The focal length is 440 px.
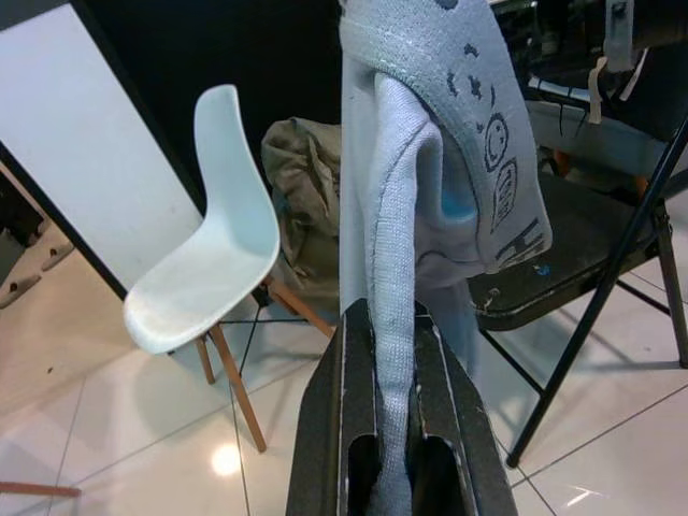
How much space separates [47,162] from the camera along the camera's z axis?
1054mm

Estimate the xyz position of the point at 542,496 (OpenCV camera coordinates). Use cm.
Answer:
(36.7, 45.0, 81.6)

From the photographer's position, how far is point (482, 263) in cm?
14.6

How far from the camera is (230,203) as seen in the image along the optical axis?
1.044 m

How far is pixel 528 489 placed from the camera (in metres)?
0.829

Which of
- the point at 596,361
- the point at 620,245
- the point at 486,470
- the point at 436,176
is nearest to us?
the point at 486,470

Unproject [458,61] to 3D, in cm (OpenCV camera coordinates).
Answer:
(2.4, -4.3, 9.4)

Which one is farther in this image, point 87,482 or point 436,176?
point 87,482

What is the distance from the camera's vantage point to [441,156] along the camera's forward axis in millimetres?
96

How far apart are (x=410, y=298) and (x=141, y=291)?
1.093 metres

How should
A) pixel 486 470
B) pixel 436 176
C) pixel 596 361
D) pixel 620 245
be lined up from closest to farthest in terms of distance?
pixel 486 470 < pixel 436 176 < pixel 620 245 < pixel 596 361

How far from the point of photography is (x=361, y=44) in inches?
3.93

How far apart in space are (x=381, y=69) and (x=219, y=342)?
3.069 ft

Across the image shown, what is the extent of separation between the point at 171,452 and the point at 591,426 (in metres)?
0.994

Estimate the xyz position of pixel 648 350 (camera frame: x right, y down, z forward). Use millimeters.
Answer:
(678, 209, 974)

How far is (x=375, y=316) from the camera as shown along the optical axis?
8.0 centimetres

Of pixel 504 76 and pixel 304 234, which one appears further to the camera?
pixel 304 234

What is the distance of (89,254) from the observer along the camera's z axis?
1.187 m

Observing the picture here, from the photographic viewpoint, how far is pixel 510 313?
27.84 inches

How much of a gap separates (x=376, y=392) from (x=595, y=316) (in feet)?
2.601

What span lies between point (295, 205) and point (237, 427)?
23.08 inches

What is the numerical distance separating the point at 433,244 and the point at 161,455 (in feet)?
4.014

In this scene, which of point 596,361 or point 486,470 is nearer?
point 486,470
